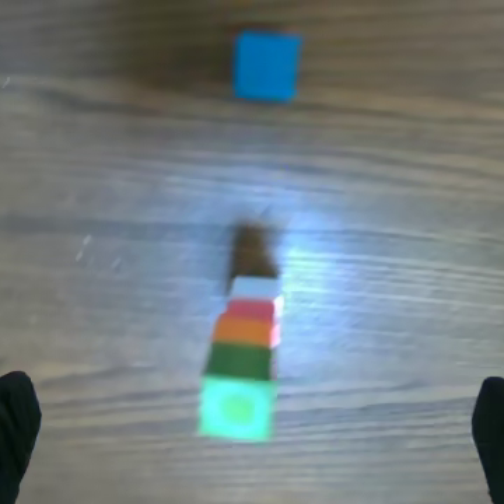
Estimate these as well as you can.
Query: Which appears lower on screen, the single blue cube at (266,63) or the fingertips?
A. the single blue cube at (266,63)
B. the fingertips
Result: B
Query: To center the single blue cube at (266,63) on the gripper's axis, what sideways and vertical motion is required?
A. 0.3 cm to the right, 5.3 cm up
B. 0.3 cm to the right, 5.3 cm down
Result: A
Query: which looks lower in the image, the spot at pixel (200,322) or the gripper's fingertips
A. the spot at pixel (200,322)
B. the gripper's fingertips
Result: B
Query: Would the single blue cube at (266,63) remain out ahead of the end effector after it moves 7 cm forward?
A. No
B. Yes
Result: B
